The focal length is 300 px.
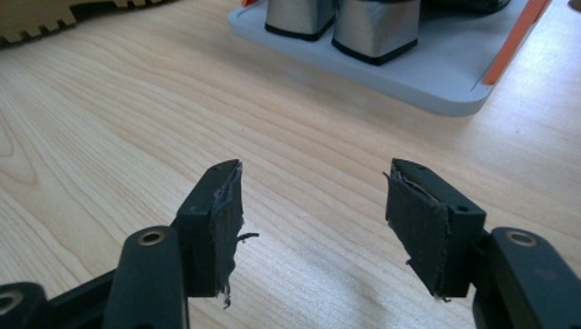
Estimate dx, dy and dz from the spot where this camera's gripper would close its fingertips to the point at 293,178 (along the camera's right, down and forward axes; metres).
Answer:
(-0.006, 0.000, 0.059)

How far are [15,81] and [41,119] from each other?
0.075m

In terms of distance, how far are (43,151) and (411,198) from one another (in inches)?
9.14

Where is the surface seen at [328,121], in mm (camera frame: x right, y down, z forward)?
(26, -29, 201)

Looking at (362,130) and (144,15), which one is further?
(144,15)

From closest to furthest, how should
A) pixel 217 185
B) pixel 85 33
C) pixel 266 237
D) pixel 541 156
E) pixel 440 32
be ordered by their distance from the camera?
pixel 217 185
pixel 266 237
pixel 541 156
pixel 440 32
pixel 85 33

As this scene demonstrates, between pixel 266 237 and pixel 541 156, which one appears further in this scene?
pixel 541 156

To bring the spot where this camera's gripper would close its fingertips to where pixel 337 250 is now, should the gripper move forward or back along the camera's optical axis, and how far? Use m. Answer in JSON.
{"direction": "forward", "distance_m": 0.030}

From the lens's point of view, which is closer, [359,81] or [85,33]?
[359,81]

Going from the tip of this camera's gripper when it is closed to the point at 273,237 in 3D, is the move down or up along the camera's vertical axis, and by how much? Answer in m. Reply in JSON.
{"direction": "down", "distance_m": 0.028}

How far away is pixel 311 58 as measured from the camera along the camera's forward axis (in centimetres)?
24.3

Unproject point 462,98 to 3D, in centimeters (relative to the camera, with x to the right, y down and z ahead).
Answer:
(11.2, -4.3, 19.0)

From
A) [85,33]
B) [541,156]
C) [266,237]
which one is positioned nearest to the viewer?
[266,237]

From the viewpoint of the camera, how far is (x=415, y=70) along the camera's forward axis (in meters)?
0.216

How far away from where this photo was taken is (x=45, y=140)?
0.206 m

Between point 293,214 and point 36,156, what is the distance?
0.583 ft

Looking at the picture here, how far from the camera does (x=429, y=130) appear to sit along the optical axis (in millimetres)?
189

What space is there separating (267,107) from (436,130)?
0.373ft

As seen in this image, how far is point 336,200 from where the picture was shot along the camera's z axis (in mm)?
160

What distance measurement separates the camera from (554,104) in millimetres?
197

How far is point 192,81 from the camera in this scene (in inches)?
9.52

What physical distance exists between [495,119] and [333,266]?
14.7 cm

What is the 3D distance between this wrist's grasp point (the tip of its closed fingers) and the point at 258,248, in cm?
5.2

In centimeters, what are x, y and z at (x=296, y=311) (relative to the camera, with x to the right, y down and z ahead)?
(0.3, 6.2, 12.6)

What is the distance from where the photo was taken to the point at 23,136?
210 mm

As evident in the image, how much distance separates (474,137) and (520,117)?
1.54 inches

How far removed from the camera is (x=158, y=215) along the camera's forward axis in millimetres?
161
